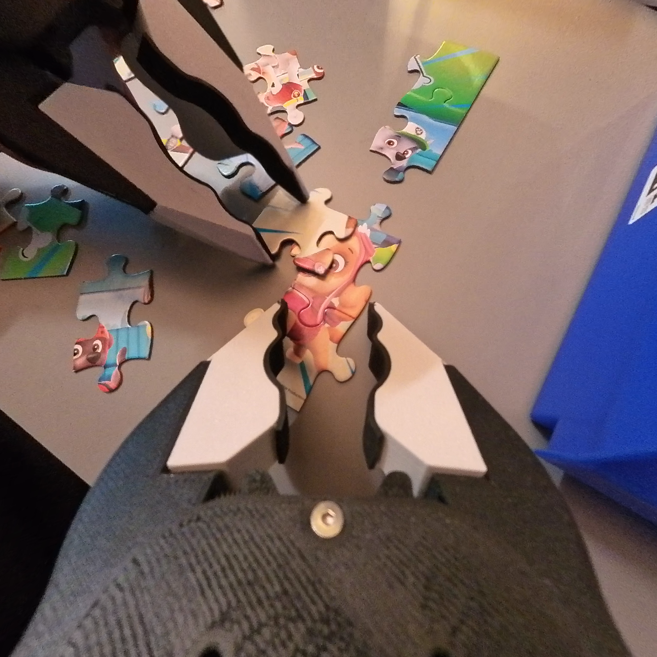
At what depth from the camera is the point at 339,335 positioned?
153 mm

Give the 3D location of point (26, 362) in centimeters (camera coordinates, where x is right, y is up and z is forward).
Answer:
(-17.7, -2.0, 16.2)

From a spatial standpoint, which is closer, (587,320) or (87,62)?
(87,62)

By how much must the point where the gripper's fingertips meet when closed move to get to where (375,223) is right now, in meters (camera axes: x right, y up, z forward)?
(0.029, 0.051, 0.019)

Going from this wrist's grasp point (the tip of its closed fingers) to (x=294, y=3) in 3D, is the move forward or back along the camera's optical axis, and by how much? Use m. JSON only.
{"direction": "forward", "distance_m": 0.083}

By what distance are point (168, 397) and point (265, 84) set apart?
0.247m

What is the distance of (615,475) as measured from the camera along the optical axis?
0.079m

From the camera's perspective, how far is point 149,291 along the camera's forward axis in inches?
6.65

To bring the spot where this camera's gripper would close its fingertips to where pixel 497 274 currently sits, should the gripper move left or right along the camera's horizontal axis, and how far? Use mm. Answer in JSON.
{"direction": "right", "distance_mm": 95}

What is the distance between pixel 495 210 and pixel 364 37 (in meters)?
0.182

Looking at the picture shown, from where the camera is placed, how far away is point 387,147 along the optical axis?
0.186 meters

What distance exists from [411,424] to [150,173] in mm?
134

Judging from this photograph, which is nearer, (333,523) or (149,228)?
(333,523)

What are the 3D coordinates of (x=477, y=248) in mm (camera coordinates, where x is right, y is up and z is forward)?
(87, 47, 161)

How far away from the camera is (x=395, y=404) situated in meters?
0.077

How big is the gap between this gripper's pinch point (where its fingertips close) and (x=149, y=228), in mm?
132

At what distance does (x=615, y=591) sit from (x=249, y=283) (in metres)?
0.222

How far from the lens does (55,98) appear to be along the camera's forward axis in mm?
92

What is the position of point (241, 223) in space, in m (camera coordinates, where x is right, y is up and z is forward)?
(-0.044, 0.053, 0.138)

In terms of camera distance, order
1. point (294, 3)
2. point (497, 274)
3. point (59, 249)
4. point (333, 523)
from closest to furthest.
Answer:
point (333, 523) < point (497, 274) < point (59, 249) < point (294, 3)

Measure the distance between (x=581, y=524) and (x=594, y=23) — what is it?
332mm

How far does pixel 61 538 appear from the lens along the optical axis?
6.32 inches

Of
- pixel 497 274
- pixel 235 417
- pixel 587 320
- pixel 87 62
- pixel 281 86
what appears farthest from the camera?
pixel 281 86

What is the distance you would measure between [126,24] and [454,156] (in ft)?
0.585

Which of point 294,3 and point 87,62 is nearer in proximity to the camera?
point 87,62

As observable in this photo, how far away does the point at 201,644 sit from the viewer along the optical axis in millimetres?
37

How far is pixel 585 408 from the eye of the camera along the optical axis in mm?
98
